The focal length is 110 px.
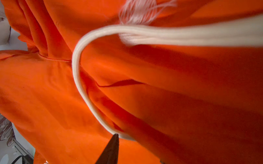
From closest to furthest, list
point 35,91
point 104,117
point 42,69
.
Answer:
point 104,117 < point 42,69 < point 35,91

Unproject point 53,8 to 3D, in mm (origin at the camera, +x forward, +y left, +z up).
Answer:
(120, 83, 73)

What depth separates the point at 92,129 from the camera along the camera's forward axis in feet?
0.455

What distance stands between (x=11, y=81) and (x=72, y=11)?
18.7cm

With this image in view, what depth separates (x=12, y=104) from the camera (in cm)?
24.6

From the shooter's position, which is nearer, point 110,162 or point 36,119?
point 110,162

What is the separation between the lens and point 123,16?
0.083 m

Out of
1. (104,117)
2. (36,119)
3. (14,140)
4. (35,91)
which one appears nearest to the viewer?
(104,117)

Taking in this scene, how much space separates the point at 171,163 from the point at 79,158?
16.6cm

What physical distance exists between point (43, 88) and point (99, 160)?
146mm

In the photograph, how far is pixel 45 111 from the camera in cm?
18.8

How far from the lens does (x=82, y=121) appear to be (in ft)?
0.476

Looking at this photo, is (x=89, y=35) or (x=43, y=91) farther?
(x=43, y=91)

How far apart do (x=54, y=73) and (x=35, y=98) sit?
0.082m

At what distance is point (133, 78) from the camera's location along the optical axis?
0.093 metres

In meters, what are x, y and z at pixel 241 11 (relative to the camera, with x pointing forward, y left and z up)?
(0.051, -0.056, 0.034)

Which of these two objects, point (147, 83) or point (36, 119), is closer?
point (147, 83)

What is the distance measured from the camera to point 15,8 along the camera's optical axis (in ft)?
0.543

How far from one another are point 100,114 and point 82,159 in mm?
97

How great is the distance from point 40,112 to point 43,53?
0.105 metres

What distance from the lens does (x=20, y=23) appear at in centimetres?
16.7

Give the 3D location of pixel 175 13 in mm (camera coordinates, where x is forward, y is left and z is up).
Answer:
(64, -27, 40)

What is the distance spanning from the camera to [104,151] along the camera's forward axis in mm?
76
